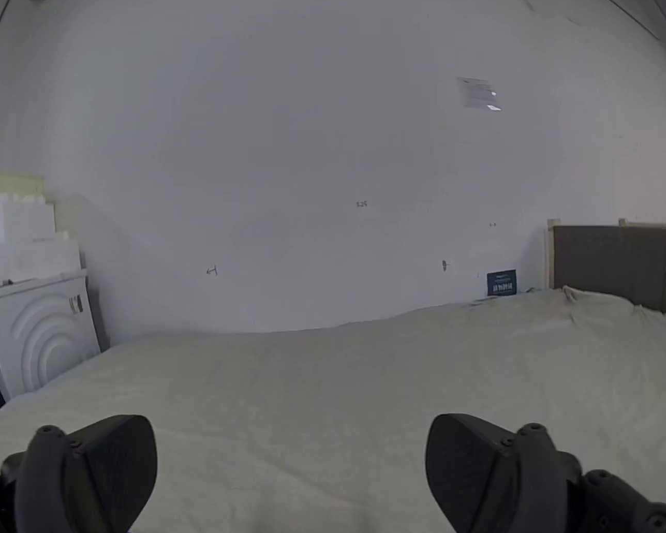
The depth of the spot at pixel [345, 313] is 121 cm.
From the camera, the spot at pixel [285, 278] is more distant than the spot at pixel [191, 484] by 86 cm.
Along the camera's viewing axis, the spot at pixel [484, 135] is 119 cm out.
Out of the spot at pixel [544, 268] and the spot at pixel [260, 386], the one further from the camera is the spot at pixel [544, 268].
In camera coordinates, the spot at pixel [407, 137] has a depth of 117 cm.
